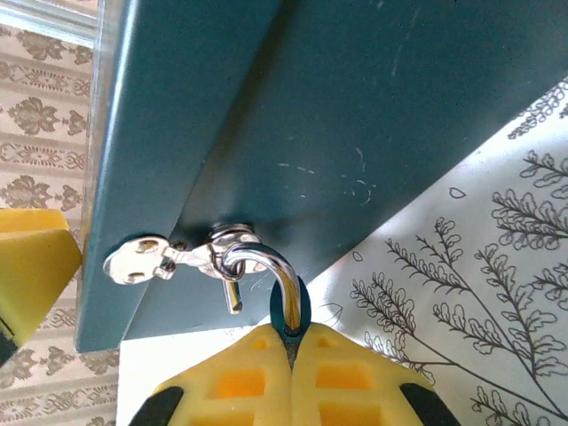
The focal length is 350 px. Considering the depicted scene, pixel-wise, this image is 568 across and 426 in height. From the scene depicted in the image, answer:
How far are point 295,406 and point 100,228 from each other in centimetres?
4.8

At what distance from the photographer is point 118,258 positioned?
2.78 inches

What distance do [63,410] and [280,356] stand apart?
0.715 meters

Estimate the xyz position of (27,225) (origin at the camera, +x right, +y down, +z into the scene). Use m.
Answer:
(-0.142, 0.007, 0.187)

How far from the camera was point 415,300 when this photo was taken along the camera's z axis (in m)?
0.090

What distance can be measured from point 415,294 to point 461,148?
0.126ft

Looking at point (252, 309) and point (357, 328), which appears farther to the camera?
point (252, 309)

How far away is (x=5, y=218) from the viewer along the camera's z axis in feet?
0.601

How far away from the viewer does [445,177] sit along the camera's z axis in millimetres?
85

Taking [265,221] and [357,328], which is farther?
[357,328]

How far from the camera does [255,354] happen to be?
0.075 meters

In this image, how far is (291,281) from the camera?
86mm

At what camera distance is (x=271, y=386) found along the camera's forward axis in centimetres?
6.3

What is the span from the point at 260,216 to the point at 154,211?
0.025m

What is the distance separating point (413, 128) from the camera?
68 millimetres

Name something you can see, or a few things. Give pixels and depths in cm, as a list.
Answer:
- small bluish padlock (289,302): 8.8 cm
- hasp (177,259): 8.1 cm
- painted tin (311,115): 5.9 cm

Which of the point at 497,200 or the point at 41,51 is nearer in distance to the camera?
the point at 497,200

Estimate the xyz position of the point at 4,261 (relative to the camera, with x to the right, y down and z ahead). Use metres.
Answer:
(-0.084, 0.014, 0.102)
